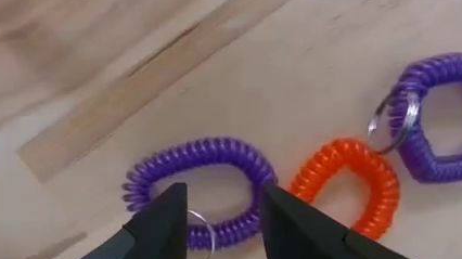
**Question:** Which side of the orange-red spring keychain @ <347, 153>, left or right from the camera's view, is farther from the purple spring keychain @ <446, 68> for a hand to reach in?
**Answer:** left

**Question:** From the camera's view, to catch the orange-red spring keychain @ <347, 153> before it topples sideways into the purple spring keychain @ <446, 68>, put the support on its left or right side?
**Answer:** right

